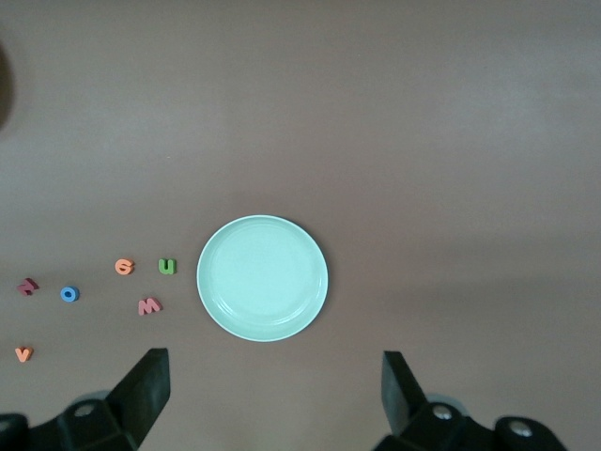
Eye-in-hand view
1. Is point column 524, row 64 nearer the camera than point column 32, row 406, or is it the reverse?
point column 524, row 64
2. So how far away from us is the green plate at column 264, row 278 in this picture, in centimeters?
56.7 cm
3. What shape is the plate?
The plate is round.
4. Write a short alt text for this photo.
A plate and several small colourful letters lie on a plain grey-brown surface, with black gripper parts at the bottom edge.
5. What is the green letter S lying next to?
The S is orange, not green; it's next to a green U.
6. Estimate the camera's range to point column 374, row 29. Give it in centimeters.
51.0 cm
